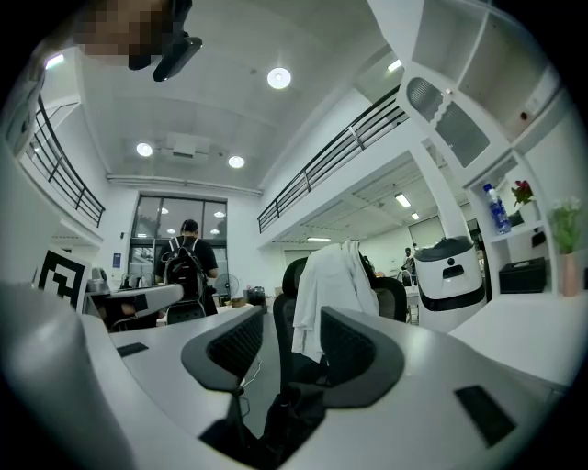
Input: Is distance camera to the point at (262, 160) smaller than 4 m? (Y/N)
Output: N
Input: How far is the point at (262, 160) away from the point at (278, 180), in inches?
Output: Approximately 56.4 in.
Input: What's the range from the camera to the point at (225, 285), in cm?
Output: Approximately 391.7 cm.
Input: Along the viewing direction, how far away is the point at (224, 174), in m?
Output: Approximately 4.847 m.
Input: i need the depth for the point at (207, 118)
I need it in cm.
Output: 306.7 cm or so.
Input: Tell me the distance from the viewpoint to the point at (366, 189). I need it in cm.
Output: I'd say 285.6 cm.
